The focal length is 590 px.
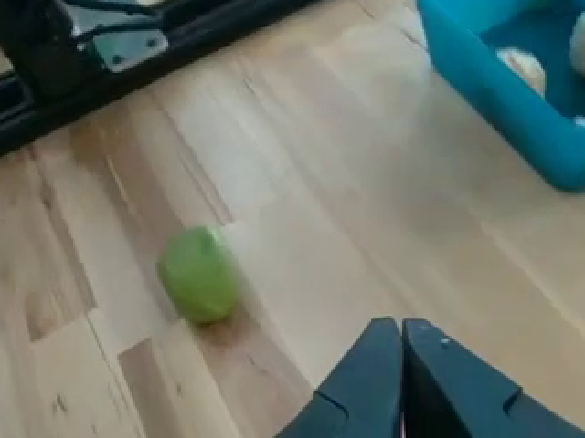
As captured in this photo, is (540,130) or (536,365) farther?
(540,130)

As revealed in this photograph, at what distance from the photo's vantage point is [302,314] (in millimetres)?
340

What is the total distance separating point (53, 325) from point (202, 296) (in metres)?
0.108

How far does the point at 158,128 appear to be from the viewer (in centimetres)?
46.6

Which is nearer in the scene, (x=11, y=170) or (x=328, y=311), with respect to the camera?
(x=328, y=311)

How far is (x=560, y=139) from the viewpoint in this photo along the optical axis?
315 millimetres

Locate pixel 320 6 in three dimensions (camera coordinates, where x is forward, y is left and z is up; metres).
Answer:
(0.516, -0.026, 0.183)

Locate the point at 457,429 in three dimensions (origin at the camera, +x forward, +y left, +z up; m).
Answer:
(0.067, -0.019, -0.025)

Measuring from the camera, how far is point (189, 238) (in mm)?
342

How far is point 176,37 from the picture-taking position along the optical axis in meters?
0.502

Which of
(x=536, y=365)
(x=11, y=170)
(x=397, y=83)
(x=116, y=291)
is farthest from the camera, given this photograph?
(x=11, y=170)

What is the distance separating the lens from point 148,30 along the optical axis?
1.639 feet

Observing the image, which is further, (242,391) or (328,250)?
(328,250)

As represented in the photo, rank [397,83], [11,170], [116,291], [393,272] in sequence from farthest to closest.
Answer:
[11,170], [397,83], [116,291], [393,272]

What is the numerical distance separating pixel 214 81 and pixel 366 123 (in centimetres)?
13.8

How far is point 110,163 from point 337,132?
0.170 metres

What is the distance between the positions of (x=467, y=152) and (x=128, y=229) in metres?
0.231

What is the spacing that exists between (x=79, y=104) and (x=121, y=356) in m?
0.228

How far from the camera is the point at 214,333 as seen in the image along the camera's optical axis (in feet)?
1.137

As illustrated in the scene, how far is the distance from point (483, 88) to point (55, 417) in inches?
12.71

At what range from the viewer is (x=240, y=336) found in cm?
34.1

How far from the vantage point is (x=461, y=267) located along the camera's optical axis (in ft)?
1.095

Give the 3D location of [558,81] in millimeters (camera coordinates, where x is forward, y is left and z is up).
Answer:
(399, -186, 96)
